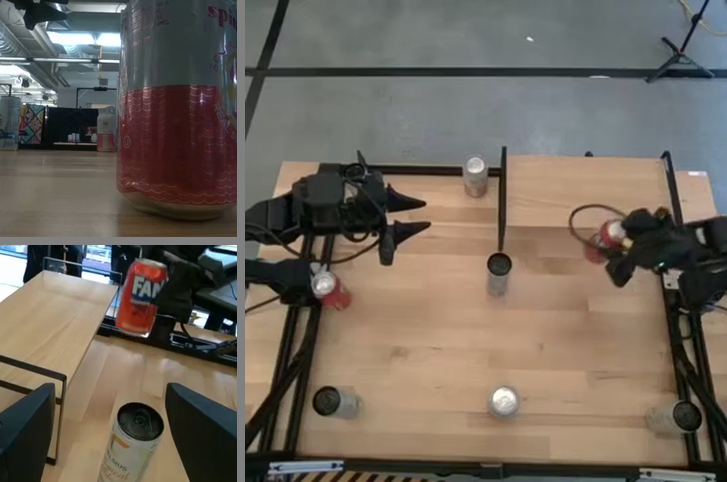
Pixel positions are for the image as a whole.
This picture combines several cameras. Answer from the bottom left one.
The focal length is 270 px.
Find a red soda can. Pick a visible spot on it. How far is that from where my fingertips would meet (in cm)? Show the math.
Where the fingertips would meet: pixel (109, 393), depth ≈ 11.0 cm
Red soda can: pixel (139, 296), depth ≈ 43.7 cm
Ahead = object depth − fingertip depth = 43.7 − 11.0 = 32.7 cm
Right of the fingertips ≈ 7.8 cm
Down from the fingertips ≈ -10.1 cm
Distance = √(ahead² + right² + down²) = √(32.7² + 7.8² + (-10.1)²) = 35.1 cm
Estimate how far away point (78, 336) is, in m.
0.450
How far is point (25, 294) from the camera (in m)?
0.557
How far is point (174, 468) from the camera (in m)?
0.434
